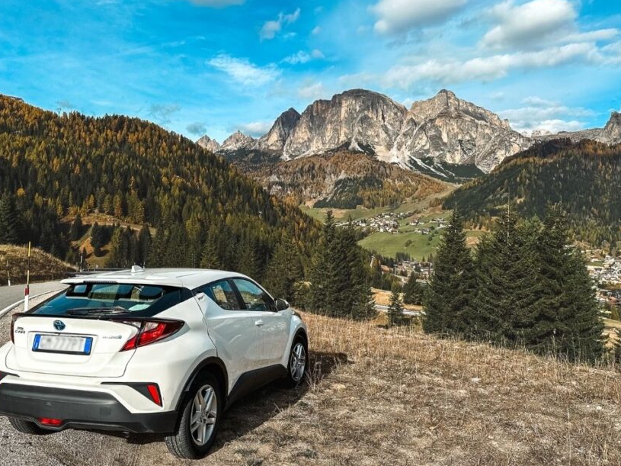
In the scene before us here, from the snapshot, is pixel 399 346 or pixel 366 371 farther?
pixel 399 346

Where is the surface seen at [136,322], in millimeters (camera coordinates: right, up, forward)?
(-1740, -899, 4392)

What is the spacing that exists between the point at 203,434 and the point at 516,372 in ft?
22.6

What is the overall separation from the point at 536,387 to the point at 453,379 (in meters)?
1.36

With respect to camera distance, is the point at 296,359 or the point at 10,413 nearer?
the point at 10,413

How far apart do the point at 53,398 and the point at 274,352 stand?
3.11m

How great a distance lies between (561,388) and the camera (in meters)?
8.12

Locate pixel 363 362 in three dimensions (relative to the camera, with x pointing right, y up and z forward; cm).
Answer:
(110, -271, 945)

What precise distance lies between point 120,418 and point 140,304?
117cm

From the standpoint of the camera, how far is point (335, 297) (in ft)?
184

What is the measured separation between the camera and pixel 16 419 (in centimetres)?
484

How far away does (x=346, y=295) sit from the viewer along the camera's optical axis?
56.2m

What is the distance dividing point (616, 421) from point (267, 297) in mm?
5180

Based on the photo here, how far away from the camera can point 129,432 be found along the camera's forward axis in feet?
14.1

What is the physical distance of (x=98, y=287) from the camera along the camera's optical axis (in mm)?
5367

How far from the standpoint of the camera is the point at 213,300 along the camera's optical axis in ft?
18.0

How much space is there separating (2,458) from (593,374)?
10.1m

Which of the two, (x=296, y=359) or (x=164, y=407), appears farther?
(x=296, y=359)

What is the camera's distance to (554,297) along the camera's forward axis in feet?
133

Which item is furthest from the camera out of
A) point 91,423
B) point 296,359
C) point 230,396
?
point 296,359

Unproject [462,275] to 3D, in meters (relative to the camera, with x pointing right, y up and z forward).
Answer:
(16.60, -4.73, 50.44)

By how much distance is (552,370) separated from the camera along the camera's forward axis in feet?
31.5

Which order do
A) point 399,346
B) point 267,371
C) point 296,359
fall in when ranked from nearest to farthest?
point 267,371
point 296,359
point 399,346
